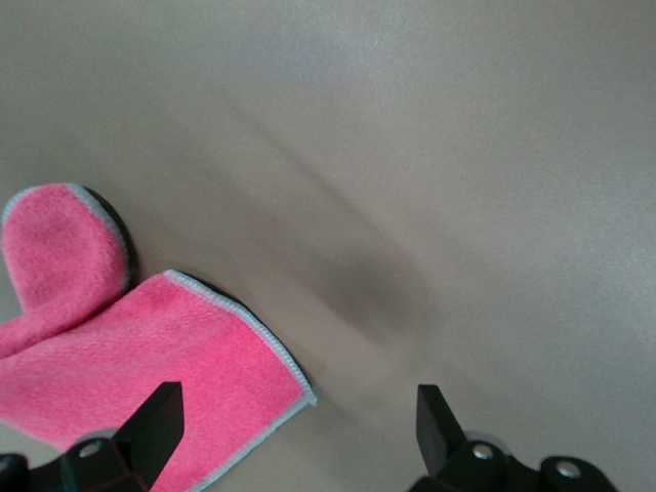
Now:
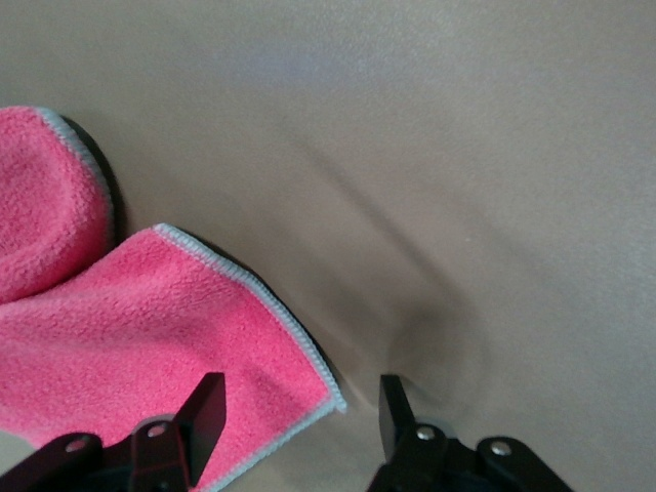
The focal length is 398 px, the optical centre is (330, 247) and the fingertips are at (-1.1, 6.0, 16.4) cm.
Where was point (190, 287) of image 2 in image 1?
[196, 318]
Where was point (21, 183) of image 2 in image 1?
[54, 242]
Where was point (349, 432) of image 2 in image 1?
[320, 421]
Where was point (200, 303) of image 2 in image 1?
[203, 330]
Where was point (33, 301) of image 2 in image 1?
[73, 335]
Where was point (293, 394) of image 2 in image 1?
[276, 395]
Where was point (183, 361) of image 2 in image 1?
[188, 375]
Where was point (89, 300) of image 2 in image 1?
[118, 332]
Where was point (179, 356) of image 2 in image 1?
[185, 371]
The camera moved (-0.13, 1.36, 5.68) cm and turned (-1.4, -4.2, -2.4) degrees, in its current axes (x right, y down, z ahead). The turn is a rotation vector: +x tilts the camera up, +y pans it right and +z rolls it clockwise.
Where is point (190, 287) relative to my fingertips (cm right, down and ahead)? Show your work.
In image 1: (196, 318)
Lens distortion: small
With the camera's turn undone = (196, 318) rotated by (1.4, 4.2, 2.4) degrees = (226, 302)
Disparity in x = 226 - 190 = 36 px
Pixels from centre = 226 - 330 = -104 px
Depth = (focal length * move right - pixels from centre * move ahead) / disparity = (398 * (-0.13) - (-104) * 5.68) / 36 = (-51.74 - (-590.72)) / 36 = 538.98 / 36 = 15.0 cm
Right of the camera = (x - centre x) * depth / focal length = (190 - 330) * 15.0 / 398 = -5.3 cm
Down from the camera = (y - centre y) * depth / focal length = (287 - 247) * 15.0 / 398 = 1.5 cm
Offset = (right, down, depth) - fingertips = (-5.3, 1.5, 15.0) - (-1.1, 6.0, 16.4) = (-4.2, -4.5, -1.4) cm
Would closing now pinch that exact spot? no
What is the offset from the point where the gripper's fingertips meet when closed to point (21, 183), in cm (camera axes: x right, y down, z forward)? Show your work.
In image 1: (54, 242)
Lens distortion: small
With the camera's turn undone = (54, 242) rotated by (1.4, 4.2, 2.4) degrees = (96, 222)
Disparity in x = 96 - 21 = 75 px
Pixels from centre = 96 - 330 = -234 px
Depth = (focal length * move right - pixels from centre * move ahead) / disparity = (398 * (-0.13) - (-234) * 5.68) / 75 = (-51.74 - (-1329.12)) / 75 = 1277.38 / 75 = 17.0 cm
Right of the camera: about -13.4 cm
Down from the camera: about -2.8 cm
Offset = (right, down, depth) - fingertips = (-13.4, -2.8, 17.0) - (-1.1, 6.0, 16.4) = (-12.3, -8.8, 0.6) cm
Would closing now pinch that exact spot? no
